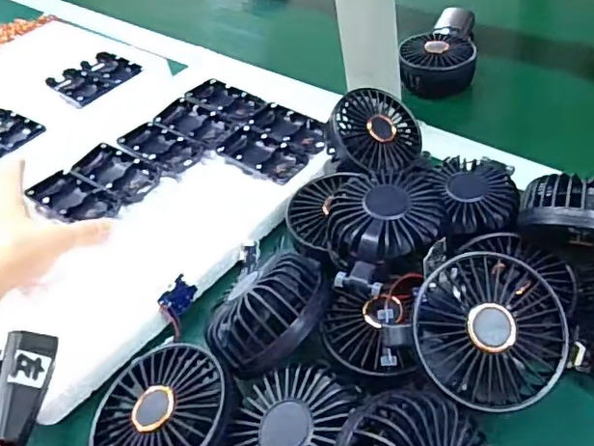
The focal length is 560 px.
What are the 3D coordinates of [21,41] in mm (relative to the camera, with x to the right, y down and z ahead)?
(-400, -268, 845)

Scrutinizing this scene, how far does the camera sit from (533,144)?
3.488ft

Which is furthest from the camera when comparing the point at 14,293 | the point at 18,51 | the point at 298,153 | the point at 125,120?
the point at 18,51

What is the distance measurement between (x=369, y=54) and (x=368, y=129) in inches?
3.38

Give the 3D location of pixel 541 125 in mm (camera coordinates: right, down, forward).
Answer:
(474, -187, 1025)

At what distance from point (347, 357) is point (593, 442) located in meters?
0.157

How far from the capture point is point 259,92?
62.2 centimetres

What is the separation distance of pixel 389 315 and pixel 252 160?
0.259 metres

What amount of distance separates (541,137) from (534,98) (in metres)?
0.086

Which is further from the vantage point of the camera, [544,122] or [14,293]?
[544,122]

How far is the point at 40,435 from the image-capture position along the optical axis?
0.399 metres

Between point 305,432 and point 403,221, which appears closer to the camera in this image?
point 305,432

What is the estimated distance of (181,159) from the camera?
1.856 ft

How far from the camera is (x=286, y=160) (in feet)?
1.772

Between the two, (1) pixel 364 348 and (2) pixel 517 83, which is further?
(2) pixel 517 83

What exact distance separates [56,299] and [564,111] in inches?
34.98

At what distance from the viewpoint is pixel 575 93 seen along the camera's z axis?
0.944m

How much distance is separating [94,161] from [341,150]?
0.261 metres

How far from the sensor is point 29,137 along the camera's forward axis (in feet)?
2.073

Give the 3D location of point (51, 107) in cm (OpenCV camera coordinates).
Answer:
(-28.5, -13.7, 67.8)

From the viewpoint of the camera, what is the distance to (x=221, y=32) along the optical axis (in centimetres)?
177.3

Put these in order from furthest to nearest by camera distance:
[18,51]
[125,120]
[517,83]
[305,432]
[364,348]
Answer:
[517,83] → [18,51] → [125,120] → [364,348] → [305,432]

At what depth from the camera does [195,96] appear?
2.089 ft
